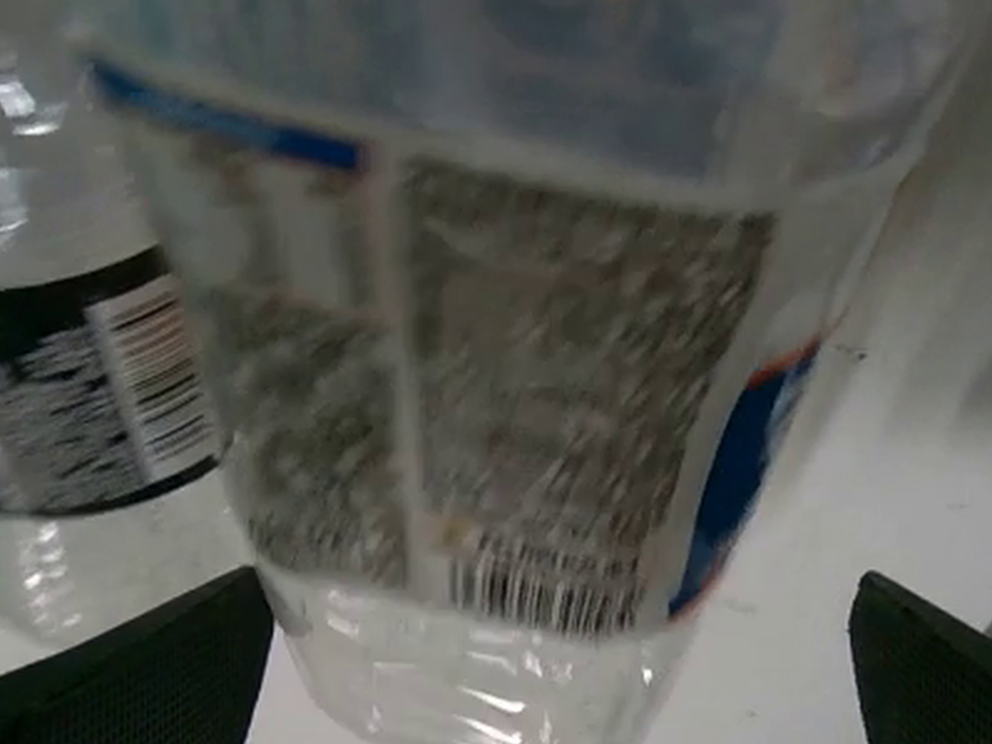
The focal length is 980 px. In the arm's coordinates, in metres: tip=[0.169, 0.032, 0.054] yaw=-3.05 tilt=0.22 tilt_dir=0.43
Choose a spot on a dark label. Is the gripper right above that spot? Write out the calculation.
Dark label: at (8, 349)
Spot straight below the gripper: (561, 593)
Error right in the picture ≈ -0.055 m
Error up in the picture ≈ 0.057 m
Picture right, in the arm's axes = (cos(yaw), sin(yaw)) = (cos(-3.05), sin(-3.05)) = (-0.996, -0.091)
Picture up, in the arm's axes = (-sin(yaw), cos(yaw)) = (0.091, -0.996)
Move = error right × picture right + error up × picture up = -0.055 × (-0.996, -0.091) + 0.057 × (0.091, -0.996) = (0.060, -0.052) m
Goal = tip + move = (0.169, 0.032) + (0.060, -0.052) = (0.229, -0.020) m
Distance to move = √(0.060² + (-0.052)²) = 0.079 m
Lined up (within 0.02 m)? 0.079 ≥ 0.02, so no
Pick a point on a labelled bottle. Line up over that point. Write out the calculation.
Labelled bottle: at (530, 247)
Spot straight below the gripper: (561, 593)
Error right in the picture ≈ 0.005 m (measured in the arm's xy plane; from this camera angle, the point appears left of the landing spot)
Error up in the picture ≈ 0.083 m
Picture right, in the arm's axes = (cos(yaw), sin(yaw)) = (cos(-3.05), sin(-3.05)) = (-0.996, -0.091)
Picture up, in the arm's axes = (-sin(yaw), cos(yaw)) = (0.091, -0.996)
Move = error right × picture right + error up × picture up = 0.005 × (-0.996, -0.091) + 0.083 × (0.091, -0.996) = (0.003, -0.083) m
Goal = tip + move = (0.169, 0.032) + (0.003, -0.083) = (0.172, -0.051) m
Distance to move = √(0.003² + (-0.083)²) = 0.083 m
Already lined up (within 0.02 m)? 0.083 ≥ 0.02, so no
